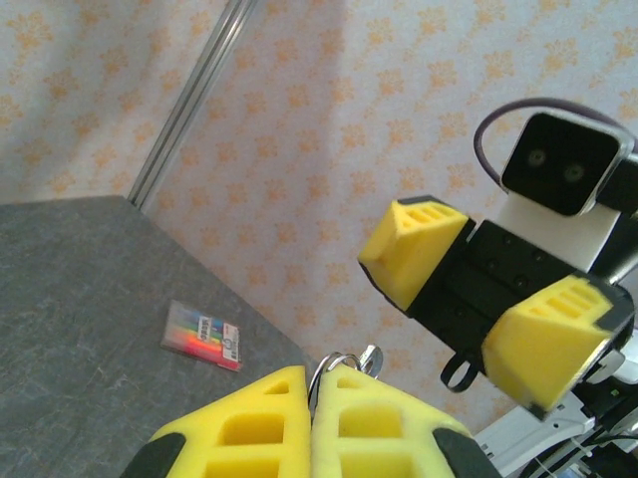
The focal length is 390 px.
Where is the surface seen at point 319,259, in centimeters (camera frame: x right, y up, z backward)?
(1.1, -4.2, -83.9)

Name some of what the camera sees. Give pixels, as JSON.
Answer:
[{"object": "keyring", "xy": [333, 364]}]

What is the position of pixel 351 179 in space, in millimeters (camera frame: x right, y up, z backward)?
(75, 122, -794)

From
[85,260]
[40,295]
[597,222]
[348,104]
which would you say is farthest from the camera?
[348,104]

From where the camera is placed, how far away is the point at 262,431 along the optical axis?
0.240ft

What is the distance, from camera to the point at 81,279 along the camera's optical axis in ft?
2.00

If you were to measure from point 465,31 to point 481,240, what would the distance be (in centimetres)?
63.7

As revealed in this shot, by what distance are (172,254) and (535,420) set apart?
68.9cm

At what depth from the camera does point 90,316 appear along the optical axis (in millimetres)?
564

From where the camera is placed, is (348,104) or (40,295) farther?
(348,104)

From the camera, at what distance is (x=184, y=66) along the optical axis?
794 mm

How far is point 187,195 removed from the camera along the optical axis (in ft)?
2.98

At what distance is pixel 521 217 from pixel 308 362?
656mm

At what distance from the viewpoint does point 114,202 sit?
2.778ft

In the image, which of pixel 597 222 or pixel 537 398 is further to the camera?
pixel 597 222

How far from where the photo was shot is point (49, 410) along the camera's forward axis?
16.79 inches

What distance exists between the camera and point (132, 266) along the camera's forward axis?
0.71 m

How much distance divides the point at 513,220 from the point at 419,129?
22.75 inches
